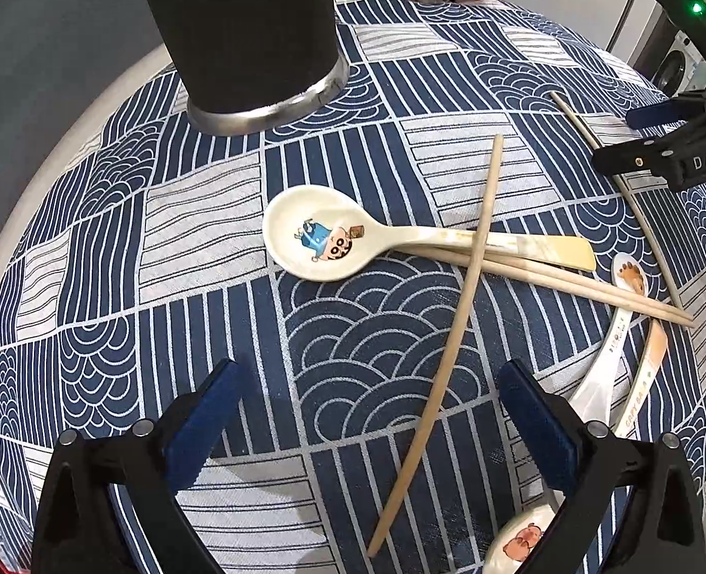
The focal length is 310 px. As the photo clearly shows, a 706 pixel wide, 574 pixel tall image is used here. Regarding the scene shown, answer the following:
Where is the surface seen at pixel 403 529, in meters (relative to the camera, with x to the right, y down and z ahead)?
(0.018, 0.093, 0.092)

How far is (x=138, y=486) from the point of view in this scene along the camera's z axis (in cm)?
4.7

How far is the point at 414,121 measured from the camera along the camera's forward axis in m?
0.156

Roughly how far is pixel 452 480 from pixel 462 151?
0.155 metres

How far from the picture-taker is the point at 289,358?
0.385ft

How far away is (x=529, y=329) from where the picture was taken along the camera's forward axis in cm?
11.5

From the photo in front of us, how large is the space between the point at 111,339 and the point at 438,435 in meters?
0.157

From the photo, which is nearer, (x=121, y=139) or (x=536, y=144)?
(x=536, y=144)

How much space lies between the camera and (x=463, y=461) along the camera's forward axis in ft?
0.330

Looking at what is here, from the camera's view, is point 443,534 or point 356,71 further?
point 356,71

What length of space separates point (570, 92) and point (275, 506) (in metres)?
0.327

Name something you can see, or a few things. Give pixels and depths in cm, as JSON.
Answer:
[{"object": "long chopstick", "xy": [460, 321], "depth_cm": 11.4}]

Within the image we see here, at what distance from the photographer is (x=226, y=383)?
0.100 m

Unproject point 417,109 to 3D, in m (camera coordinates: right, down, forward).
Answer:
(0.037, -0.104, 0.160)

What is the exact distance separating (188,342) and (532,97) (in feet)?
0.846

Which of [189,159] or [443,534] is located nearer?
[443,534]

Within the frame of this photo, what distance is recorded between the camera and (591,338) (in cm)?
11.1

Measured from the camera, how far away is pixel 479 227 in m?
0.123
